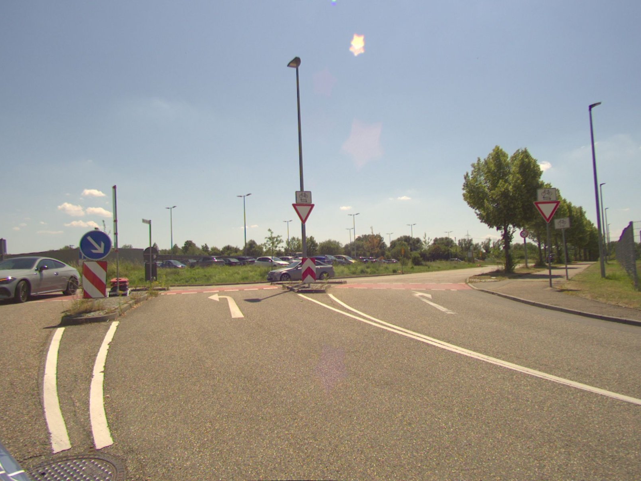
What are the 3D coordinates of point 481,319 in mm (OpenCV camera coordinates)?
(3988, 1907, 10158)

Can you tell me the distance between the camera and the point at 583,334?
332 inches

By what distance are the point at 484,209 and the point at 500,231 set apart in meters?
2.26

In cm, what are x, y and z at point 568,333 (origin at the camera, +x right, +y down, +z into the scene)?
(510, 187, 853)

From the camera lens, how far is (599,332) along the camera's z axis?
8.50 metres

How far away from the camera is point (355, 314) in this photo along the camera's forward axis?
10226 mm

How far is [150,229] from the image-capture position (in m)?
16.2

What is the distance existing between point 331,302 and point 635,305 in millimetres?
8758

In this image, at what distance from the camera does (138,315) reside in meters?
9.91

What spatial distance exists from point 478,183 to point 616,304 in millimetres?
14179

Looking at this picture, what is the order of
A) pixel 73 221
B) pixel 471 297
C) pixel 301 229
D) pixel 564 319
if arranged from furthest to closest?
pixel 471 297 → pixel 301 229 → pixel 564 319 → pixel 73 221

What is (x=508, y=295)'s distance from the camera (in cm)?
1663

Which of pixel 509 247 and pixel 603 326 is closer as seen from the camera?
pixel 603 326

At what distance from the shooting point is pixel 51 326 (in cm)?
848

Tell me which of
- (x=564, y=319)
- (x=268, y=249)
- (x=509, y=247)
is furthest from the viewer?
(x=268, y=249)

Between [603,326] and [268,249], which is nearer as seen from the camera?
[603,326]

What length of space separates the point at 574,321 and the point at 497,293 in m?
8.56

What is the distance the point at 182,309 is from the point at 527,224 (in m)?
19.8

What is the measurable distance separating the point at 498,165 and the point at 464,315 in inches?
651

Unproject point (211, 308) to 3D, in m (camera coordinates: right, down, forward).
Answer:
(-3.13, 1.89, 11.27)

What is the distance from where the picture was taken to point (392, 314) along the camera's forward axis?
408 inches

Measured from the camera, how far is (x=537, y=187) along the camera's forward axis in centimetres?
2321
